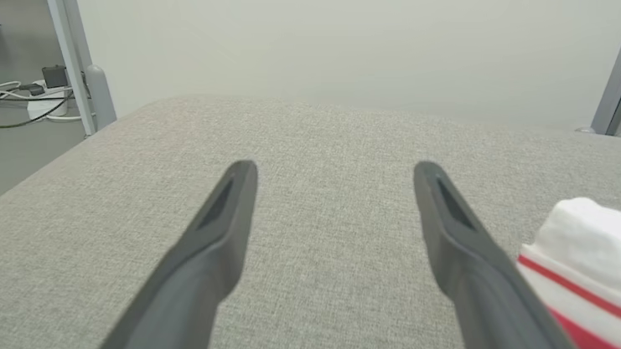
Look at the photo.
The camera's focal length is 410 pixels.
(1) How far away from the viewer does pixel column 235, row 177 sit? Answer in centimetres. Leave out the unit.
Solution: 10.1
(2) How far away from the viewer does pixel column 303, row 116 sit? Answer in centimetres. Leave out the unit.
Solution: 42.4
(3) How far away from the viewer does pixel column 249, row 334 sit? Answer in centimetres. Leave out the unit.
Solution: 21.4
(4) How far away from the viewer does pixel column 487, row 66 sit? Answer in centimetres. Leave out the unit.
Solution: 64.1
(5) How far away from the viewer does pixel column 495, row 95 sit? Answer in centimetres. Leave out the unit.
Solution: 66.4
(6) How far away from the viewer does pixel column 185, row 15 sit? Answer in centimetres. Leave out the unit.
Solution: 75.2
